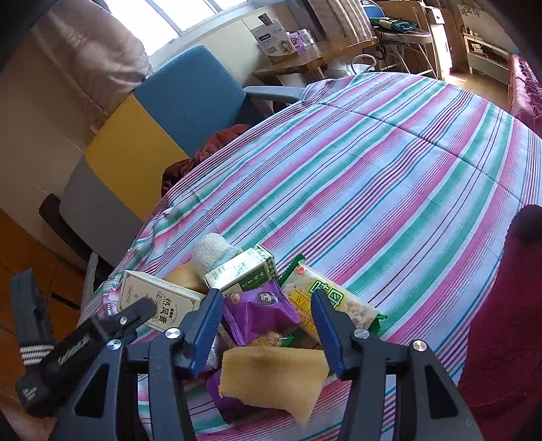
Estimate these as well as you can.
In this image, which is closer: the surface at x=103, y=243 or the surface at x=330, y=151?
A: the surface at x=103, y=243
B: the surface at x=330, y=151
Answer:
B
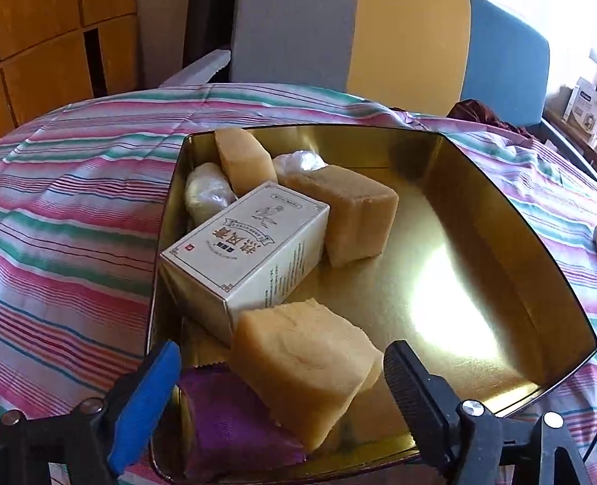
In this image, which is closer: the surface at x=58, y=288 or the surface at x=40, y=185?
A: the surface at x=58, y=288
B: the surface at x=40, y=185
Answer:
A
